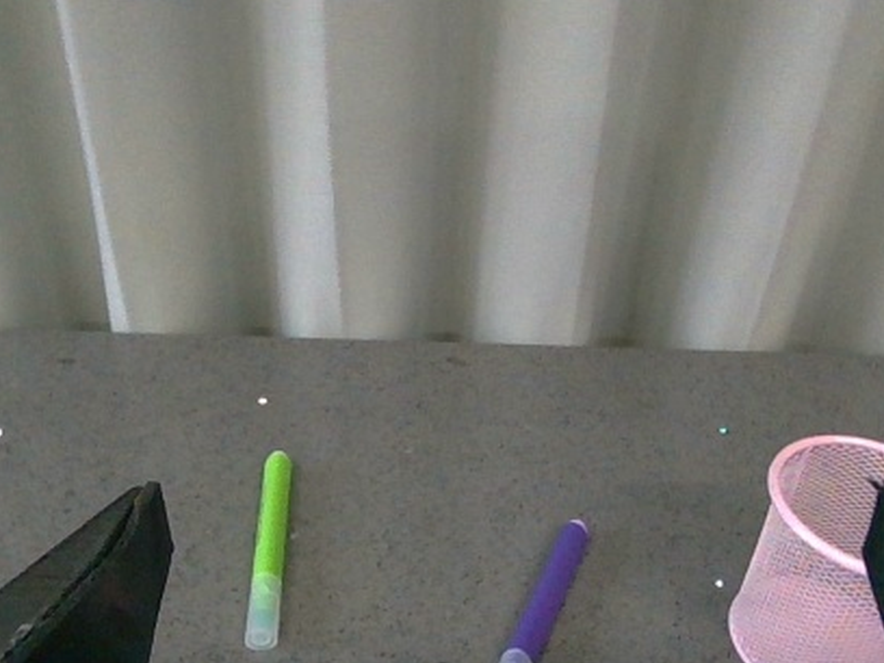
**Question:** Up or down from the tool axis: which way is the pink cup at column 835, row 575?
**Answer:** To aim directly at the pink cup at column 835, row 575, the end effector must shift, in its own frame, down.

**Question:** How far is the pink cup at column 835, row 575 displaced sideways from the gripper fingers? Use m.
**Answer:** That's 0.156 meters to the right.

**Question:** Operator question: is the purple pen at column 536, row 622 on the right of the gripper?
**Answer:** yes

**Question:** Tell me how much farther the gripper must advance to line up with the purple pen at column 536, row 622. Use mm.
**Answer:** 219 millimeters from the fingertips.

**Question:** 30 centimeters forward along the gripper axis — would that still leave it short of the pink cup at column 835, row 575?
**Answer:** no

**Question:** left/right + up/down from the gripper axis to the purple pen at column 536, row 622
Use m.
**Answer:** Go 0.045 meters to the right and 0.265 meters down.

